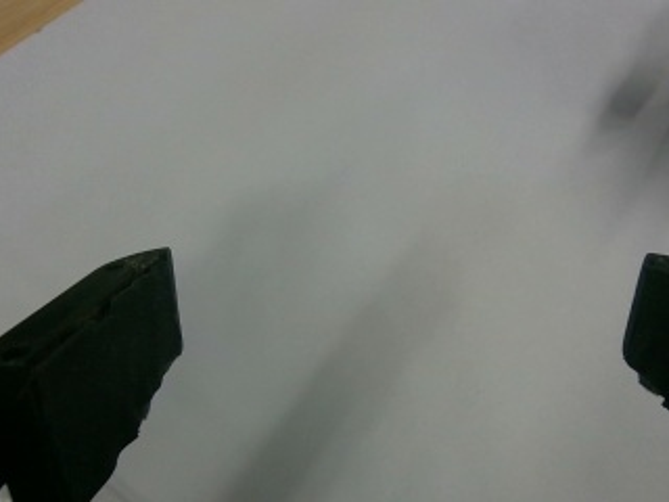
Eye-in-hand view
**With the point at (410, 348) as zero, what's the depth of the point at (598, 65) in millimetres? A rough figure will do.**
About 84 millimetres further away.

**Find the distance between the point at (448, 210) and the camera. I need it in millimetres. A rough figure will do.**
I'd estimate 259 millimetres.

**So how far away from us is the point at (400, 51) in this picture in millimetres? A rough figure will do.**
It's roughly 310 millimetres from the lens.

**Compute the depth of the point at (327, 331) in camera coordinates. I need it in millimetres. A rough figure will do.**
Close to 229 millimetres.

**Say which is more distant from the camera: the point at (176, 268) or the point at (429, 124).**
The point at (429, 124) is farther.

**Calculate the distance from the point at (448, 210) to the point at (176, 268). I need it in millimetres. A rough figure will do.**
Straight line: 153 millimetres.

